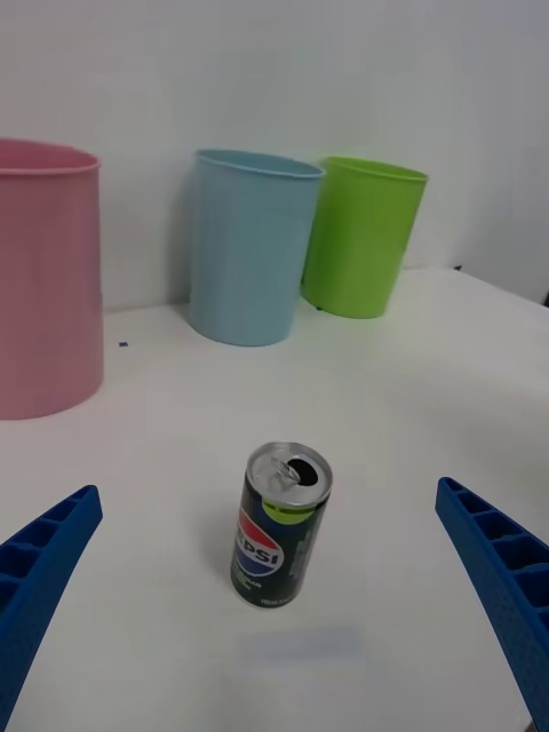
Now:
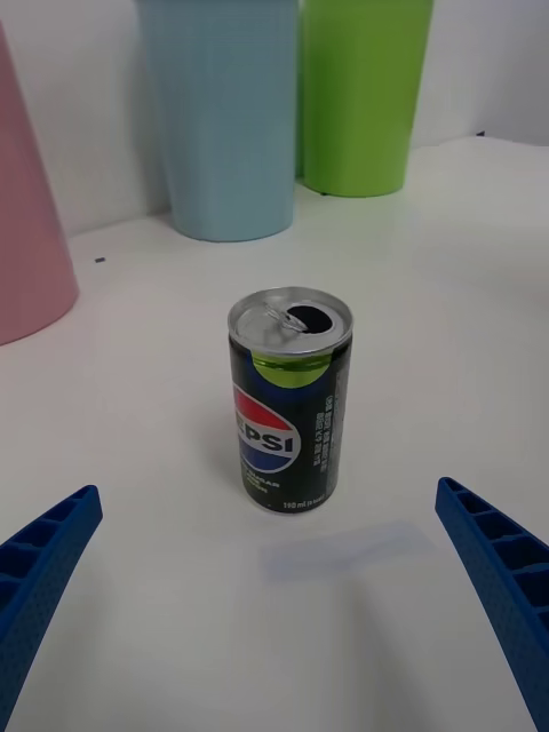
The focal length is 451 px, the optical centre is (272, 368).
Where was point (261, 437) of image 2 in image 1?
[255, 551]
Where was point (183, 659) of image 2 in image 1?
[175, 716]
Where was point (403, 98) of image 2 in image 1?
[394, 248]
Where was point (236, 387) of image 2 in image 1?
[243, 511]
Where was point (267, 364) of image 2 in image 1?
[270, 505]
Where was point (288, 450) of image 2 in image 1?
[273, 562]
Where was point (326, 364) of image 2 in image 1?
[311, 511]
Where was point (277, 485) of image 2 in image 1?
[259, 585]
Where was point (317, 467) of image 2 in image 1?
[291, 576]
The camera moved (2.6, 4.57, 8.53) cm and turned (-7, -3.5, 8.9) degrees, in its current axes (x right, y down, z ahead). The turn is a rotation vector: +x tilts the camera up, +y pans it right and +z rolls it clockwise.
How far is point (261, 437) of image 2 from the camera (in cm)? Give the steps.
In image 1: (255, 551)
Lens distortion: small
Without the rotation = (255, 551) rotated by (7, 3.5, -8.9) degrees = (306, 488)
Disparity in y = 488 - 437 = 51 px
Pixels from centre = 488 - 368 = 120 px
Depth = (focal length * move down - pixels from centre * move ahead) / disparity = (451 * 4.57 - 120 * 8.53) / 51 = (2061.07 - 1023.6) / 51 = 1037.47 / 51 = 20.3 cm
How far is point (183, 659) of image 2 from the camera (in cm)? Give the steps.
In image 1: (175, 716)
Lens distortion: small
Without the rotation = (175, 716) rotated by (7, 3.5, -8.9) degrees = (256, 641)
Disparity in x = 256 - 183 = 73 px
Pixels from centre = 256 - 272 = -16 px
Depth = (focal length * move right - pixels from centre * move ahead) / disparity = (451 * 2.6 - (-16) * 8.53) / 73 = (1172.6 - (-136.48)) / 73 = 1309.08 / 73 = 17.9 cm
